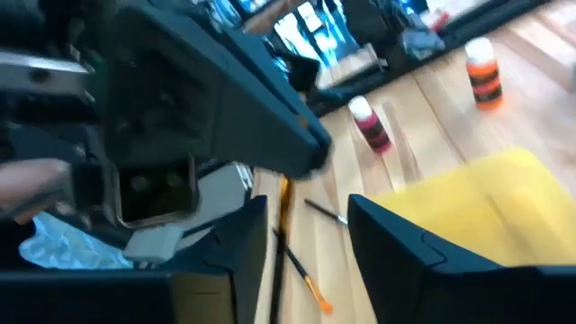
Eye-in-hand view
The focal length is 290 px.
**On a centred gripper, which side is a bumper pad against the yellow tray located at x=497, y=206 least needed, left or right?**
left

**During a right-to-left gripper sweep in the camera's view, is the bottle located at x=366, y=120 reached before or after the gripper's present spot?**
before

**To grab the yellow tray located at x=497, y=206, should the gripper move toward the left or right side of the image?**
right

